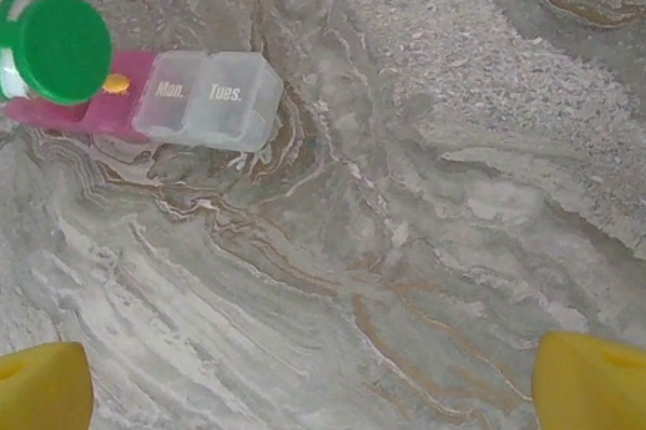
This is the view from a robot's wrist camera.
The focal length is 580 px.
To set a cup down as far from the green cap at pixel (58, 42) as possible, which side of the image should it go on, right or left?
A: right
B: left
A
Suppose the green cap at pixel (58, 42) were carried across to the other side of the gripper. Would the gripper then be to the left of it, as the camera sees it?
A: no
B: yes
B
